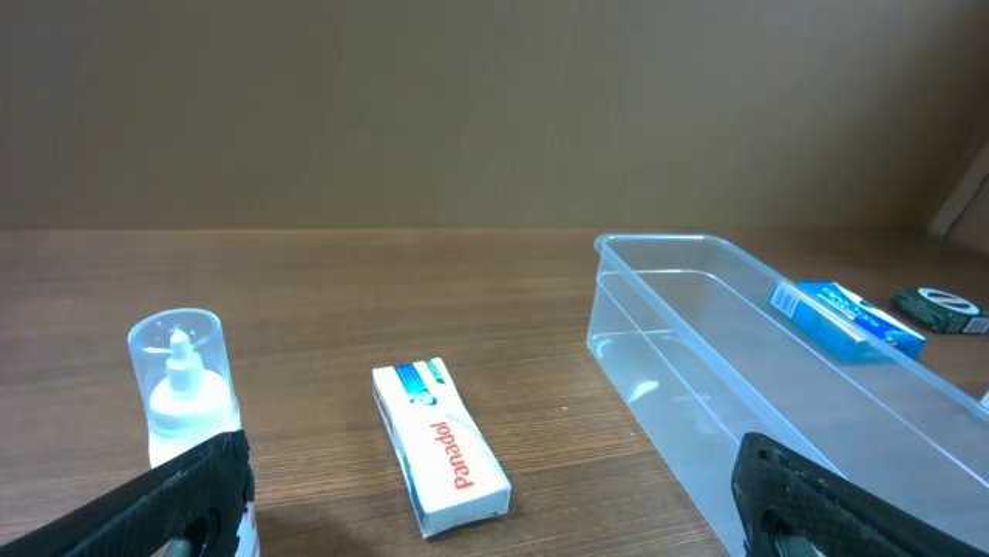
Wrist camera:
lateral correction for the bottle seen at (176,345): Left
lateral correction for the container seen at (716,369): Right
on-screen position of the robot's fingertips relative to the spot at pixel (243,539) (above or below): Above
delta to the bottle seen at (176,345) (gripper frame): Left by 117 mm, down by 30 mm and forward by 83 mm
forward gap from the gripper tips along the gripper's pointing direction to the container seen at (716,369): 155 mm
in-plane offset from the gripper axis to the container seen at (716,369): Right by 122 mm and down by 92 mm
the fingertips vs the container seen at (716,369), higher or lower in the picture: Lower
